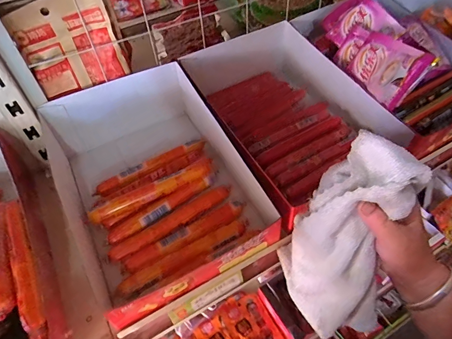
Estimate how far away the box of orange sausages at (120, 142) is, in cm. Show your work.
Edge pixels: (44, 104), (119, 284)
Real span ≈ 24.2 cm
Span in the image = √((119 - 44)² + (284 - 104)²) = 195 px
Focal length ≈ 340 px
Depth = focal length · real span / span in the image = 340 · 24.2 / 195 = 42.2 cm
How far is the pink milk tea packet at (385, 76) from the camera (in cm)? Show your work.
Edge pixels: (433, 55), (389, 110)
Real span ≈ 9.6 cm
Span in the image = √((433 - 389)² + (110 - 55)²) = 70 px
Depth = focal length · real span / span in the image = 340 · 9.6 / 70 = 46.6 cm
